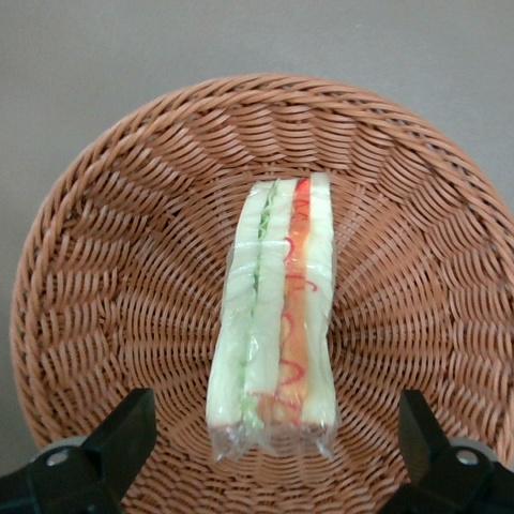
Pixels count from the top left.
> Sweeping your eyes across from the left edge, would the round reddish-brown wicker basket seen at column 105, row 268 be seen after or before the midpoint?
before
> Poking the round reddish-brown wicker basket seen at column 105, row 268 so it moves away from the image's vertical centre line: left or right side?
right
